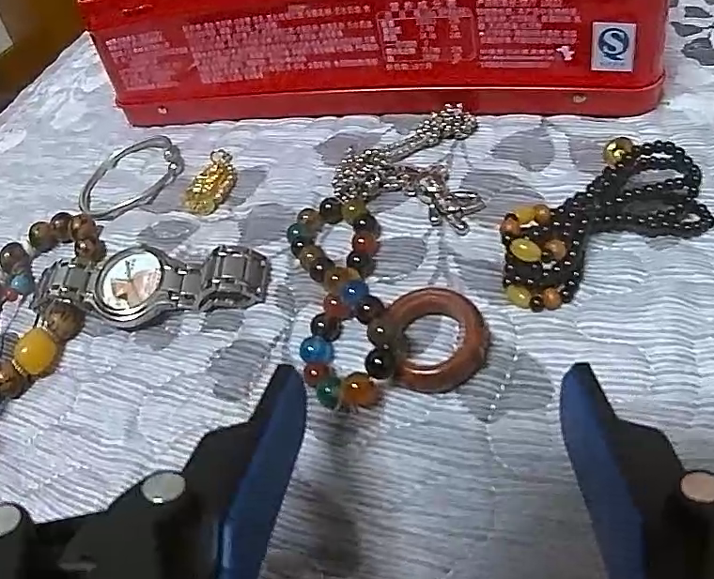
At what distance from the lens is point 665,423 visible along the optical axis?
0.122m

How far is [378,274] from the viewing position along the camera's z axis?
17.2 centimetres

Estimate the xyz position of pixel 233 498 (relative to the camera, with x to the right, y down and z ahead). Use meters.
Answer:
(-0.018, 0.030, 0.078)

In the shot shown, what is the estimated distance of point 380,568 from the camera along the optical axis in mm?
118

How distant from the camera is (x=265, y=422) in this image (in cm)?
9.7

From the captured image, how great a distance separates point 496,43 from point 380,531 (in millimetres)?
158

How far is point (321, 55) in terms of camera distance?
0.204 metres

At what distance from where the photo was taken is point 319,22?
0.632ft

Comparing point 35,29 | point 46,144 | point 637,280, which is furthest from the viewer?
point 35,29

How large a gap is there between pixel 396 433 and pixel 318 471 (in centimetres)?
2.2

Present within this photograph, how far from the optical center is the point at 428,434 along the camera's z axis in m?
0.136

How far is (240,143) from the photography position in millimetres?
230

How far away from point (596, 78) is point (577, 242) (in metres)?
0.075

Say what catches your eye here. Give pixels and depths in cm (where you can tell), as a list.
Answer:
- colored bead bracelet (343, 301)
- red tin (380, 35): 19.2 cm

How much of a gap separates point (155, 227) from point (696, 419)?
18.7 cm

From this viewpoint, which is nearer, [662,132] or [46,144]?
[662,132]

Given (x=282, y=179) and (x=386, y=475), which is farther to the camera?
(x=282, y=179)

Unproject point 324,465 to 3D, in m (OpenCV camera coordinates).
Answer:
(-0.009, 0.043, 0.137)
